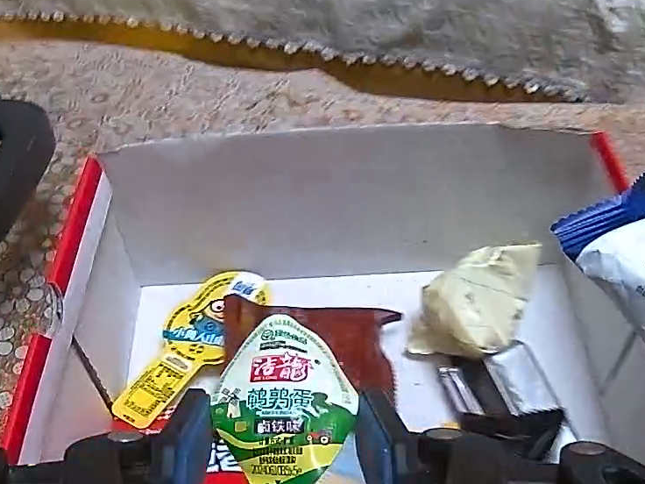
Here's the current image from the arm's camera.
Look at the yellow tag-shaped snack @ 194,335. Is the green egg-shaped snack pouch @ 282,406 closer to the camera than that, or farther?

closer

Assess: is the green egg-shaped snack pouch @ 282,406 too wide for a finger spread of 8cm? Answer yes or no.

No.

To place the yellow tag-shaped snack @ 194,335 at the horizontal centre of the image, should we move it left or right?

right

